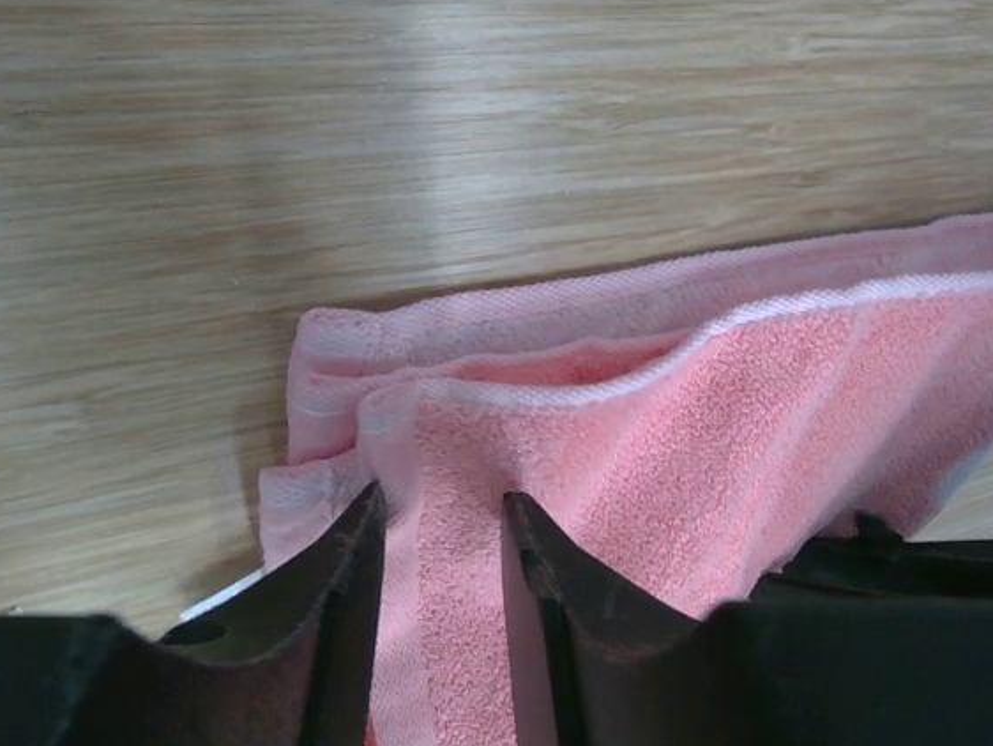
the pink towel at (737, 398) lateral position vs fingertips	Right 7.3 cm
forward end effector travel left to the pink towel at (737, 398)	3.3 cm
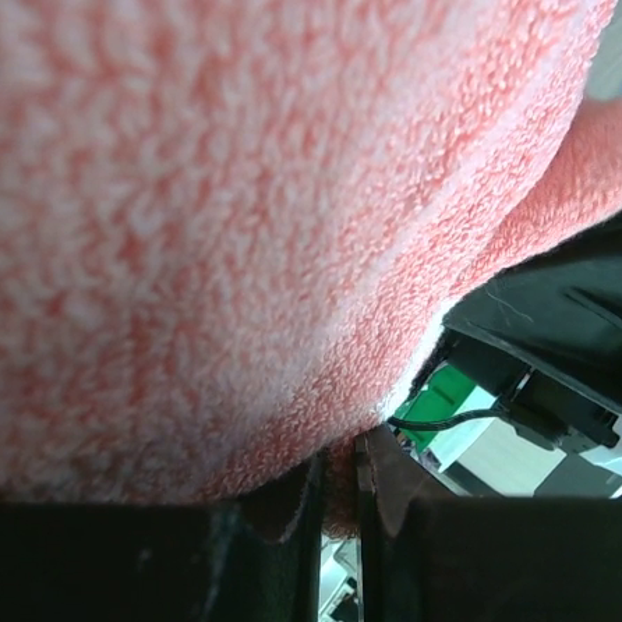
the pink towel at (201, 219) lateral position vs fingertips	Left 1.4 cm
